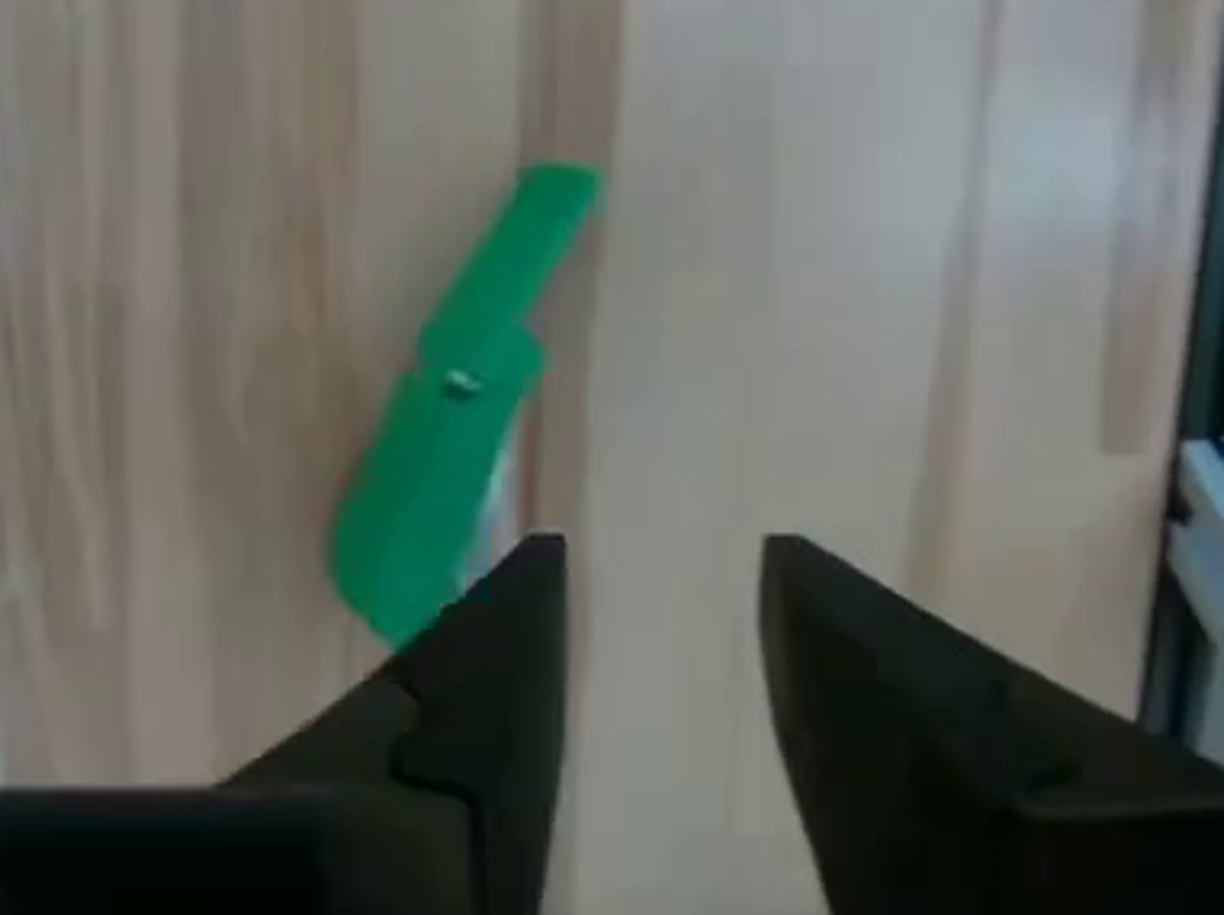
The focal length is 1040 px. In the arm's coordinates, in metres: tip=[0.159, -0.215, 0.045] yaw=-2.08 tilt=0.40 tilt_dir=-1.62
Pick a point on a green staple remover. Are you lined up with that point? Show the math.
Green staple remover: pixel (416, 499)
Going straight down, the gripper lands at: (509, 457)
Gap right in the picture: about -0.018 m
Gap up in the picture: about -0.001 m
Picture right, in the arm's axes = (cos(yaw), sin(yaw)) = (cos(-2.08), sin(-2.08)) = (-0.487, -0.873)
Picture up, in the arm's axes = (-sin(yaw), cos(yaw)) = (0.873, -0.487)
Move = gap right * picture right + gap up * picture up = -0.018 * (-0.487, -0.873) + (-0.001) * (0.873, -0.487) = (0.008, 0.016) m
New position = tip + move = (0.159, -0.215) + (0.008, 0.016) = (0.167, -0.199) m
Length of the move = sqrt(0.008^2 + 0.016^2) = 0.018 m
Lined up (within 0.02 m)? 0.018 < 0.02, so yes
